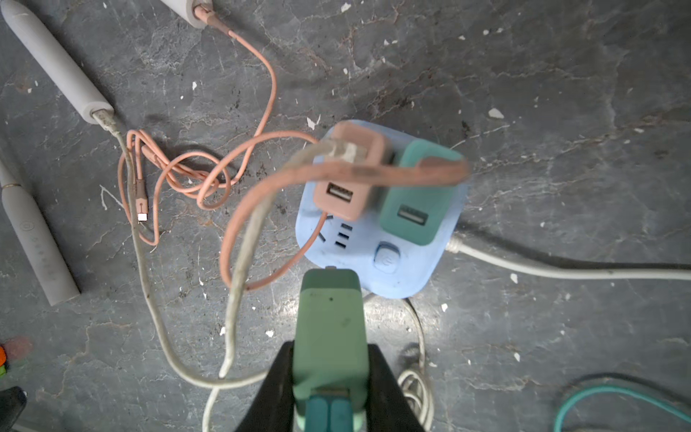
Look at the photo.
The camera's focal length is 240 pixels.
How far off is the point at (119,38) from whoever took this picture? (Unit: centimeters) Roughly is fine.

22 centimeters

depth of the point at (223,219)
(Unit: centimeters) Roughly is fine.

22 centimeters

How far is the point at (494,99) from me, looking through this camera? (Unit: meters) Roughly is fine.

0.16 meters

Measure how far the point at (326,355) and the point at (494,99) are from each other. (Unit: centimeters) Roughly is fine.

17 centimeters

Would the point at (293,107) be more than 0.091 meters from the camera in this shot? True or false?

true

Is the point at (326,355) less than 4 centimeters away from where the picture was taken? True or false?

false

